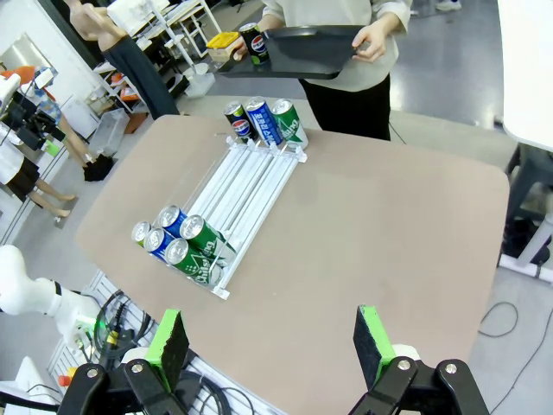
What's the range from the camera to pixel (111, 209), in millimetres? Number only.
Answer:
951
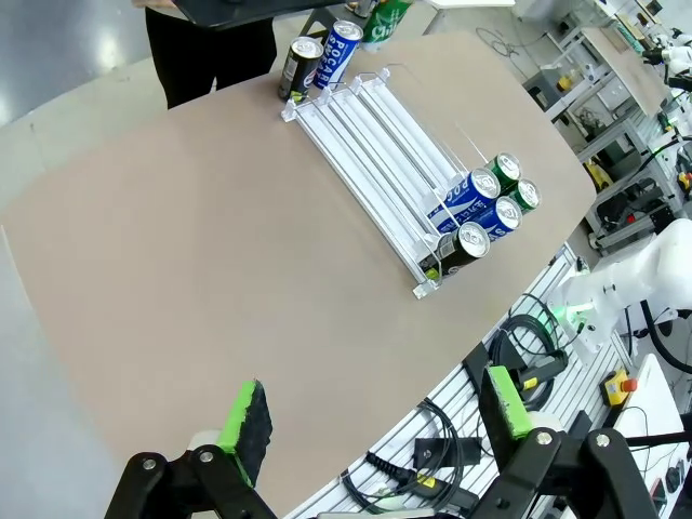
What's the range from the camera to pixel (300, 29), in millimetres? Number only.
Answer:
1928
